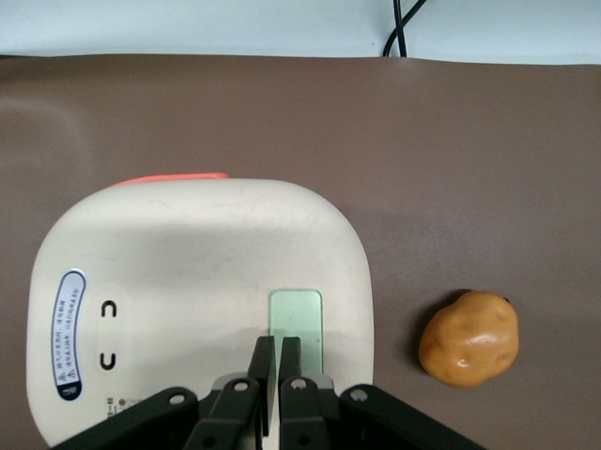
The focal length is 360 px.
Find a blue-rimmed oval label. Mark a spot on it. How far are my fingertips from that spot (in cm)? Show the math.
Where the fingertips would meet: pixel (282, 349), depth ≈ 15.5 cm
Blue-rimmed oval label: pixel (68, 380), depth ≈ 17.9 cm
Ahead = object depth - fingertip depth = 17.9 - 15.5 = 2.4 cm
Right of the fingertips ≈ -10.9 cm
Down from the fingertips ≈ 2.4 cm
Total distance = sqrt(ahead^2 + right^2 + down^2) = sqrt(2.4^2 + (-10.9)^2 + 2.4^2) = 11.4 cm
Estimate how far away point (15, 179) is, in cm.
39.1
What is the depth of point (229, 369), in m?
0.173
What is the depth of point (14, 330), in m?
0.377
